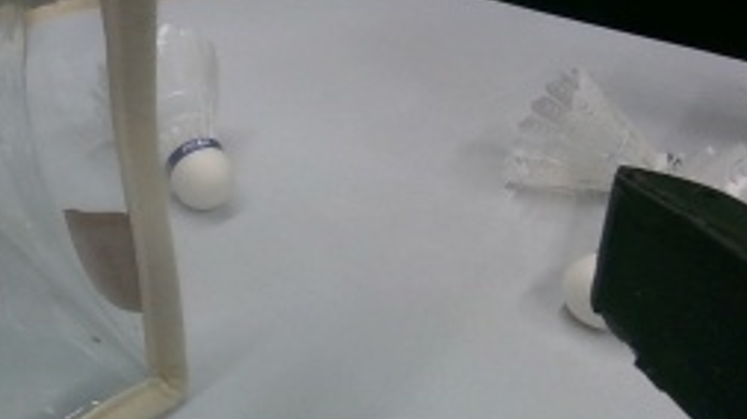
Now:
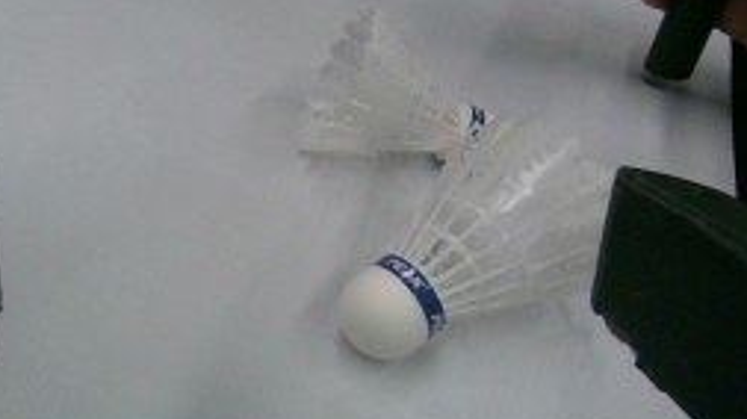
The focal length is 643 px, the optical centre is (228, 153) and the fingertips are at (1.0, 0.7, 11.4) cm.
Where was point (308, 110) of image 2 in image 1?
[510, 156]
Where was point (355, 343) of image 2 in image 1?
[576, 313]
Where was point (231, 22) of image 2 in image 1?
[432, 89]
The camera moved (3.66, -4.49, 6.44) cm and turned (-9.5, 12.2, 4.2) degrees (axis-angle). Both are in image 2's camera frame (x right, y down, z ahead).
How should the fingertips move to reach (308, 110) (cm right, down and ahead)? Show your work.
Same point in image 1: (510, 156)
Lens distortion: small
Without the rotation = (510, 156) rotated by (9.5, -12.2, -4.2) degrees = (357, 37)
Shift in y = 37 − 110 = -73 px
Pixels from centre = 37 − 153 = -116 px
Depth = (focal length × move down − pixels from centre × move ahead) / shift = (643 × (-4.49) − (-116) × 6.44) / (-73) = (-2887.07 − (-747.04)) / (-73) = -2140.03 / (-73) = 29.3 cm
Right of the camera = (x − centre x) × depth / focal length = (308 − 228) × 29.3 / 643 = 3.6 cm
Down from the camera = (y − centre y) × depth / focal length = (110 − 153) × 29.3 / 643 = -2.0 cm
From the fingertips = (right, down, depth) − fingertips = (3.6, -2.0, 29.3) − (1.0, 0.7, 11.4) = (2.6, -2.7, 17.9) cm
Between the fingers? no
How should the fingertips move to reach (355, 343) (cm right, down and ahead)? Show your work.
Same point in image 1: (576, 313)
Lens distortion: small
Without the rotation = (576, 313) rotated by (9.5, -12.2, -4.2) degrees = (415, 176)
Shift in y = 176 − 343 = -167 px
Pixels from centre = 176 − 153 = 23 px
Depth = (focal length × move down − pixels from centre × move ahead) / shift = (643 × (-4.49) − 23 × 6.44) / (-167) = (-2887.07 − 148.12) / (-167) = -3035.19 / (-167) = 18.2 cm
Right of the camera = (x − centre x) × depth / focal length = (355 − 228) × 18.2 / 643 = 3.6 cm
Down from the camera = (y − centre y) × depth / focal length = (343 − 153) × 18.2 / 643 = 5.4 cm
From the fingertips = (right, down, depth) − fingertips = (3.6, 5.4, 18.2) − (1.0, 0.7, 11.4) = (2.6, 4.7, 6.8) cm
Between the fingers? no
